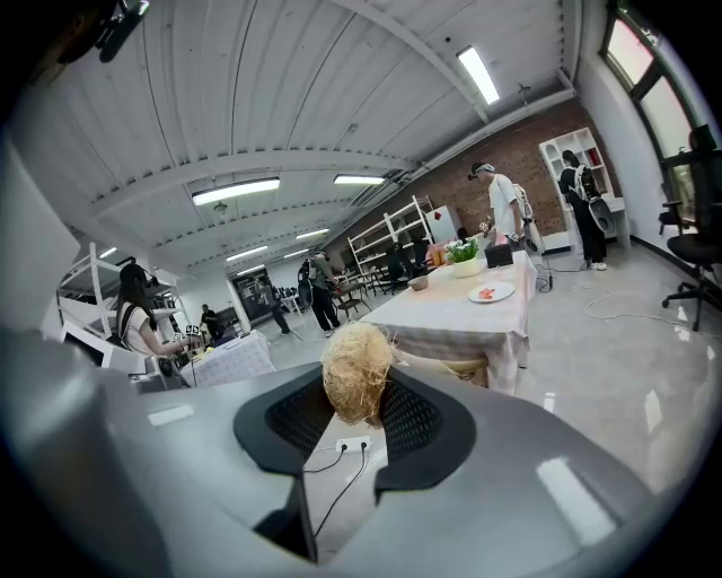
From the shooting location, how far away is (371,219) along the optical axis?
18.609 feet

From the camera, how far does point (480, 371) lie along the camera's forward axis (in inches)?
15.40

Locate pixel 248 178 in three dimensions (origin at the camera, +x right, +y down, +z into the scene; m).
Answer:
(-1.757, -1.629, 2.173)

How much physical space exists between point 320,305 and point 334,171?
2.612 meters

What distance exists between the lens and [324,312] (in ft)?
9.566

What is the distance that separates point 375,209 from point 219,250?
504.1cm

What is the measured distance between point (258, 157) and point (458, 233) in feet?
12.404

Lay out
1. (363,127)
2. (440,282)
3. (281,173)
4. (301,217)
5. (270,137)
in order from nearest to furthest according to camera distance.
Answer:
(440,282)
(270,137)
(363,127)
(281,173)
(301,217)

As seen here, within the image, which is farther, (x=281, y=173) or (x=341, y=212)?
(x=341, y=212)

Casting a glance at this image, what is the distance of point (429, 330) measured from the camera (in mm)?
478

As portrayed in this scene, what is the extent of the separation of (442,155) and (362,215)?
3.322 metres

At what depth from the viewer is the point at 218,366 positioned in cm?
108.7

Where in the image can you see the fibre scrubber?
(357,367)

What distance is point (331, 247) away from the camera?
614.0 cm

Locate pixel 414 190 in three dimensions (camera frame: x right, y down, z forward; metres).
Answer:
(1.454, -2.423, 4.077)

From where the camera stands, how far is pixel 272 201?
3226 millimetres

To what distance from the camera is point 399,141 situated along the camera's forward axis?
8.663 feet

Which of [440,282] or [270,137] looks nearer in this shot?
[440,282]
